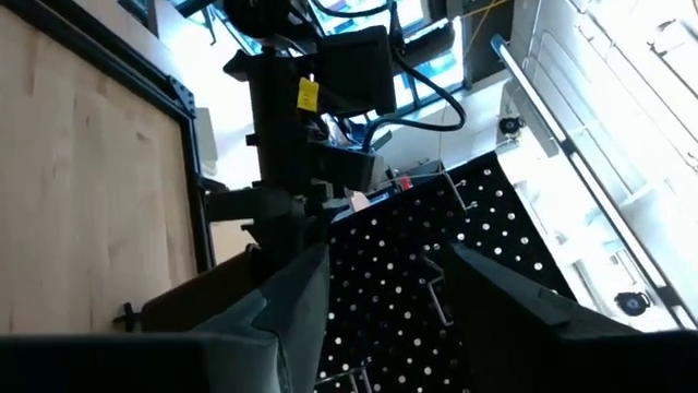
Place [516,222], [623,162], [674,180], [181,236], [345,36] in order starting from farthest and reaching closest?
[623,162], [674,180], [181,236], [516,222], [345,36]

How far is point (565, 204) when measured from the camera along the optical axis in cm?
396.1

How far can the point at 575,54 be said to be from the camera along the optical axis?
361.4 cm

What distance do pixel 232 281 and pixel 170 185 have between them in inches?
12.07

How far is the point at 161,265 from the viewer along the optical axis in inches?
18.31

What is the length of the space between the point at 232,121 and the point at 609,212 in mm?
3448

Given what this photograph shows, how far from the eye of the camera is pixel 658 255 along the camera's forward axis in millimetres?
3309

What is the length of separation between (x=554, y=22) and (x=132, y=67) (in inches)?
172.80

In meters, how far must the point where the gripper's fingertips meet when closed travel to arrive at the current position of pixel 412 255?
0.254

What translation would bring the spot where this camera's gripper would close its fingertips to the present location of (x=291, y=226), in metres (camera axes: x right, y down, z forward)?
(-0.062, 0.004, 0.176)

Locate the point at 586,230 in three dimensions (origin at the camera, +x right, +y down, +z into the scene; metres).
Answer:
(2.540, 0.356, 3.866)

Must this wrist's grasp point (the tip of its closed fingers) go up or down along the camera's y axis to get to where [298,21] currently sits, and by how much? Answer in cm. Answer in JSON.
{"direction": "up", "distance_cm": 15.9}

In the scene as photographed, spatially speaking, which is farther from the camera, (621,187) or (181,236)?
(621,187)

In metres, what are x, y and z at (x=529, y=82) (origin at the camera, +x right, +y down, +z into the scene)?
(1.858, -1.243, 3.759)

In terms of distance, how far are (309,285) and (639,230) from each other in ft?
14.320

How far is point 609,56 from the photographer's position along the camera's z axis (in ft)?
10.569

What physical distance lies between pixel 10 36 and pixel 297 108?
368mm

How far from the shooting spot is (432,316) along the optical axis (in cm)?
33.1

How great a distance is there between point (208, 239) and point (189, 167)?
13.7 cm

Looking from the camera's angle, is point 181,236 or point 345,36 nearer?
point 345,36

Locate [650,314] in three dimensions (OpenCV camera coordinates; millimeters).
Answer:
(2831, 1118, 3361)

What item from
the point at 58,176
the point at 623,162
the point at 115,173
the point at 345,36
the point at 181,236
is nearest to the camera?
the point at 345,36

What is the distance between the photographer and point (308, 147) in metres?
0.302

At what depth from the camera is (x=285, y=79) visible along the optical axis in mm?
294

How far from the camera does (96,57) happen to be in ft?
1.618

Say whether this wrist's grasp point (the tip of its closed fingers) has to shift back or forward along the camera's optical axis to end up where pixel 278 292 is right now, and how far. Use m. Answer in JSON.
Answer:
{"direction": "back", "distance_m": 0.036}

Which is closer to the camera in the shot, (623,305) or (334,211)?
(334,211)
